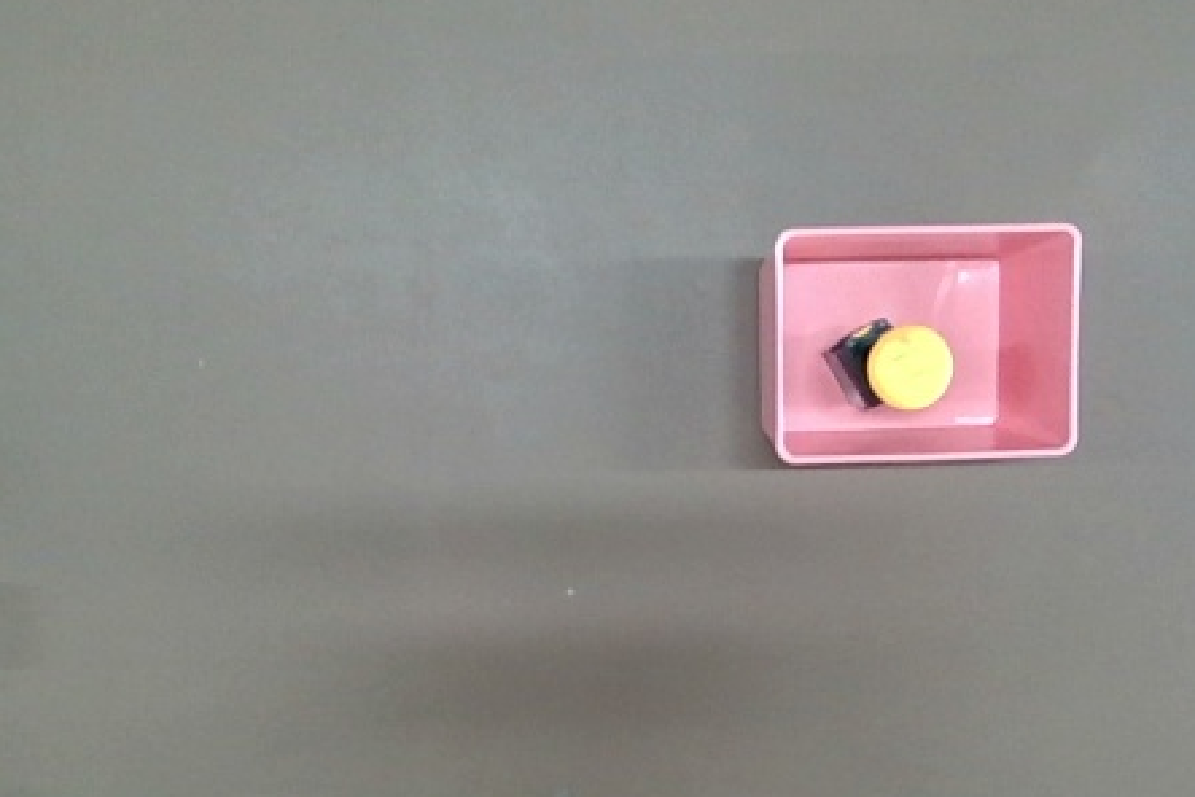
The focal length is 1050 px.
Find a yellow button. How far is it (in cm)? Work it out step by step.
Position in the image: (913, 359)
Endpoints: (867, 368), (951, 368)
Apparent size = 951 - 867 = 84 px
Actual size: about 3.9 cm
Depth = focal length * actual size / apparent size = 1050 * 3.9 / 84 = 48.8 cm
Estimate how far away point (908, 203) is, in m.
0.55
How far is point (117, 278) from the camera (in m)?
0.54
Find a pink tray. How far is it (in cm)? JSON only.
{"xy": [997, 286], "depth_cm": 55.2}
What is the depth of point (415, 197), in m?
0.54
